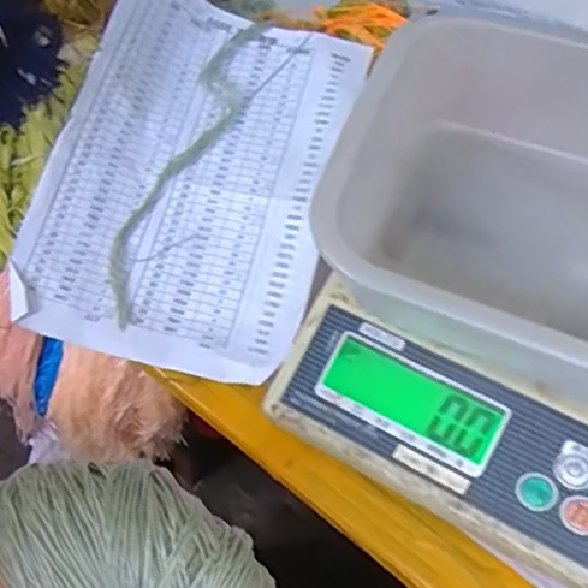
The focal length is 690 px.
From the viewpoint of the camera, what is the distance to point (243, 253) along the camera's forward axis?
479 mm

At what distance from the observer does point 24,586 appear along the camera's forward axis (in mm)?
221

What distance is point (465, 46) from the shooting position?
0.41m

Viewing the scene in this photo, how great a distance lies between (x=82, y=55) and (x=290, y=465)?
0.32 m

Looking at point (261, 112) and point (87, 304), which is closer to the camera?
point (87, 304)

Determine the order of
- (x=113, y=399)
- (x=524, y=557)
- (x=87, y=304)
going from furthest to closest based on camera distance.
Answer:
(x=113, y=399), (x=87, y=304), (x=524, y=557)

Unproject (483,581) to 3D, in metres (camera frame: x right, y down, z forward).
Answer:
(0.095, 0.153, 0.401)

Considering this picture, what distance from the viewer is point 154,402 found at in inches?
26.59

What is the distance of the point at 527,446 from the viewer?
40.1 cm

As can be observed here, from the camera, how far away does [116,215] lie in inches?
18.88

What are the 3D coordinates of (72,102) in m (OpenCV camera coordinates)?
(-0.161, -0.139, 0.473)

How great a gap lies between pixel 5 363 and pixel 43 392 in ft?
0.17

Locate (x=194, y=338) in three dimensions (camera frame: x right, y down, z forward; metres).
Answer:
(-0.068, 0.029, 0.451)

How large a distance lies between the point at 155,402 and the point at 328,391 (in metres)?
0.31

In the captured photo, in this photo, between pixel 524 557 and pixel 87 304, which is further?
pixel 87 304

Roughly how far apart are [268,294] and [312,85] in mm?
168

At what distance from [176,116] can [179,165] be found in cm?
4.1

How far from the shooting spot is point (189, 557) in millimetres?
240

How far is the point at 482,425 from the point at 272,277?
0.16 m

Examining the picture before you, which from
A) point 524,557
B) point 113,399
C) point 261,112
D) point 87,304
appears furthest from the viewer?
point 113,399

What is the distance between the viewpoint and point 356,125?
14.68 inches

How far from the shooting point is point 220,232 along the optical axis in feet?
1.59
